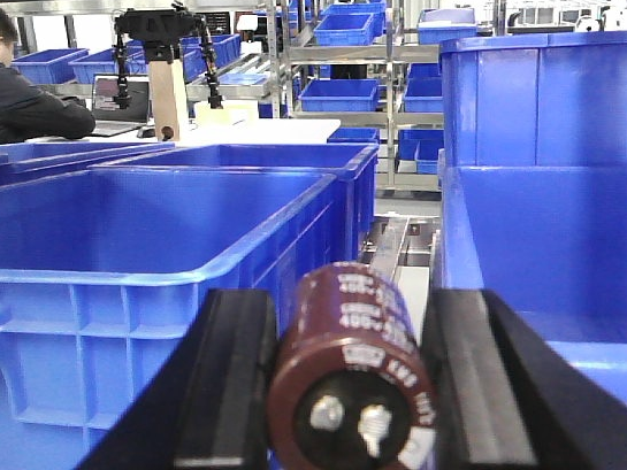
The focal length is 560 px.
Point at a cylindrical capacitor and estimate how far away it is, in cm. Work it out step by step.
Pixel: (349, 378)
Endpoints: (274, 366), (423, 366)
Span in the image = 423 − 274 = 149 px
True span ≈ 2.5 cm
Depth = focal length × true span / span in the image = 560 × 2.5 / 149 = 9.4 cm
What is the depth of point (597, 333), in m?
0.57
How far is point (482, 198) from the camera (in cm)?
60.3
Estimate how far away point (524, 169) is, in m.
0.60
